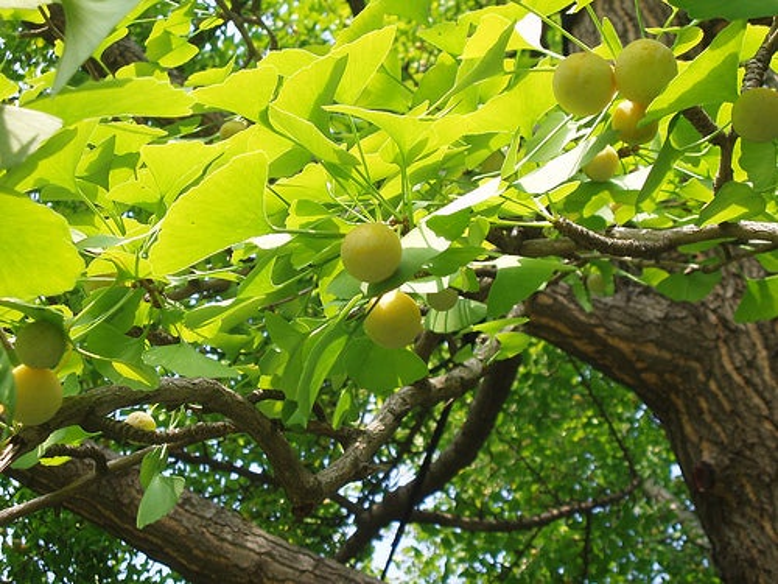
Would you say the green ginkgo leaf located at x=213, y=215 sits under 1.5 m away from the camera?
yep
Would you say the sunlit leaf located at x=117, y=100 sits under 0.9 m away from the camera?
yep
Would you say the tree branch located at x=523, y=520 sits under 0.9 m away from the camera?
nope
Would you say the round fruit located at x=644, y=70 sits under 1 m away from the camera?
yep
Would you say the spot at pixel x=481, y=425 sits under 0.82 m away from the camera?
nope
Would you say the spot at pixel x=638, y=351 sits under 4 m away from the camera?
yep
